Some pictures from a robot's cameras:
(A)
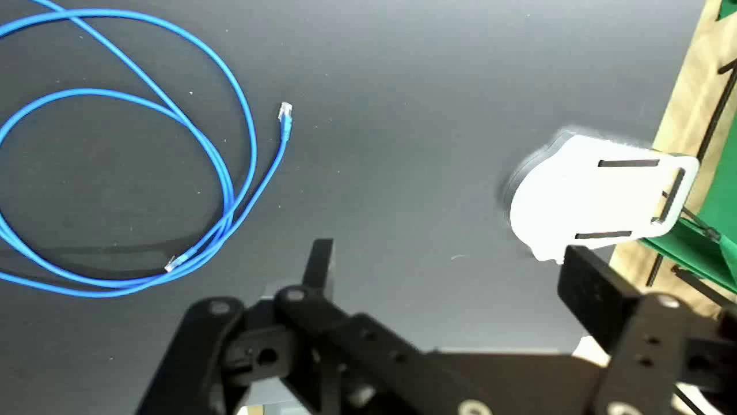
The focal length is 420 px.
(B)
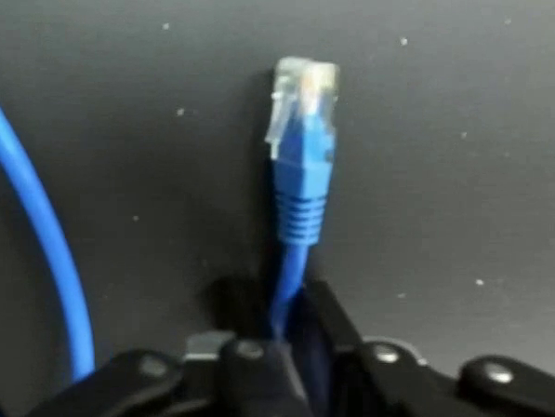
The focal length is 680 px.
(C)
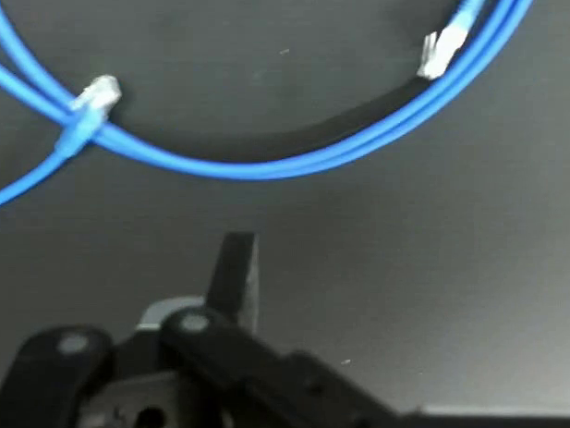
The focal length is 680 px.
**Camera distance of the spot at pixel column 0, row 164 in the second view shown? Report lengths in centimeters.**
14.9 cm

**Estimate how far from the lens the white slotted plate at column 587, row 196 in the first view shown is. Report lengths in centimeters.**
59.1 cm

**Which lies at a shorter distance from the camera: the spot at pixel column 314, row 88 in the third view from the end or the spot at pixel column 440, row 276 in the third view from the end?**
the spot at pixel column 314, row 88 in the third view from the end

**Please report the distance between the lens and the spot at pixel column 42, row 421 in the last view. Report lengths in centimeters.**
9.2 cm

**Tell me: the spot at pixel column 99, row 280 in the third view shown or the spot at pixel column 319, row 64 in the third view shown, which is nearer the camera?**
the spot at pixel column 319, row 64 in the third view shown

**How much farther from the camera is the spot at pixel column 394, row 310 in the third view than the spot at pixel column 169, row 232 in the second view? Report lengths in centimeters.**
21.3 cm

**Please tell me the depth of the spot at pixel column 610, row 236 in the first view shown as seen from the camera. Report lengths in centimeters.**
63.3 cm

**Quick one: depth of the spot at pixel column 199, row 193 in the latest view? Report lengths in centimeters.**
33.9 cm

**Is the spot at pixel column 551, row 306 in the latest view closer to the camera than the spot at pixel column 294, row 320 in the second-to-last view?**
no

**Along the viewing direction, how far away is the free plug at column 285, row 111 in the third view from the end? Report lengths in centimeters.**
46.6 cm

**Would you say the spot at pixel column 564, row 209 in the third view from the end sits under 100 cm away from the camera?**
yes

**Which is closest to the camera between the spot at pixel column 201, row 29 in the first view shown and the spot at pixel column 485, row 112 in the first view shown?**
the spot at pixel column 201, row 29 in the first view shown

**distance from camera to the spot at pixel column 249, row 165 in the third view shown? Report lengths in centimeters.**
32.6 cm

